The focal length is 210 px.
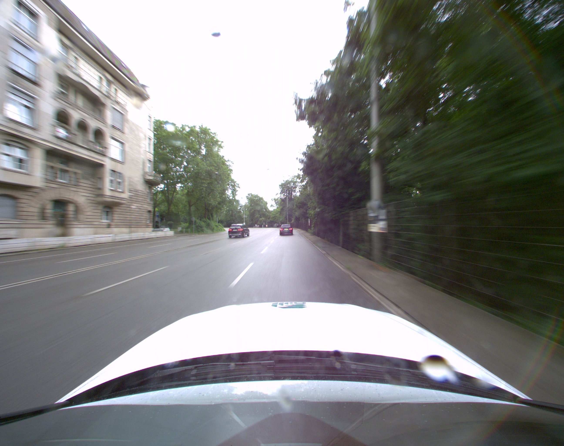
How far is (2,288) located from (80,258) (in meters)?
6.18

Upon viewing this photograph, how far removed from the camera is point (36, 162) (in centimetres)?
1569

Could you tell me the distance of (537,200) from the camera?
2868 mm

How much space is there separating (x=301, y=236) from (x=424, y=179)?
65.9 ft

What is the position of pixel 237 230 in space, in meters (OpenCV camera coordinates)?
(-5.53, 1.01, 24.02)

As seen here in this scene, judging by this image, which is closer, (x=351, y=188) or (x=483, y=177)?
(x=483, y=177)

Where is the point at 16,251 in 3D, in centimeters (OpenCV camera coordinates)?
(-1670, 185, 1309)

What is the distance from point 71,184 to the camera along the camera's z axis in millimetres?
18871

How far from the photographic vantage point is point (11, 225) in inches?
582

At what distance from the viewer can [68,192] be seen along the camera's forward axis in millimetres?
18530

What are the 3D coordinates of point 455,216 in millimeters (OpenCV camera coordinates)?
(3954, -124, 4910)

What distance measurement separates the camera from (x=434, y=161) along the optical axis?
3960mm

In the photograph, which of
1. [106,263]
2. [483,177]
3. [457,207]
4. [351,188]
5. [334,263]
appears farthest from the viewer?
[351,188]

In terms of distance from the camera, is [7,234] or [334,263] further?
[7,234]

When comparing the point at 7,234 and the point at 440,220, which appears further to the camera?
the point at 7,234

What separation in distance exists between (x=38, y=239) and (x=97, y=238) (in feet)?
14.4

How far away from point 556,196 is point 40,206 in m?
26.4

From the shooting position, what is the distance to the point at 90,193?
2077cm

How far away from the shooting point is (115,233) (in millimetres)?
23628

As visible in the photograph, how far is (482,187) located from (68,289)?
8.95 meters

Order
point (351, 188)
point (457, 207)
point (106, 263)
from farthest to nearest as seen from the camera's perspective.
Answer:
1. point (351, 188)
2. point (106, 263)
3. point (457, 207)

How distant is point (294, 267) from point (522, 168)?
19.3ft

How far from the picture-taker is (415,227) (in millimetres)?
6556
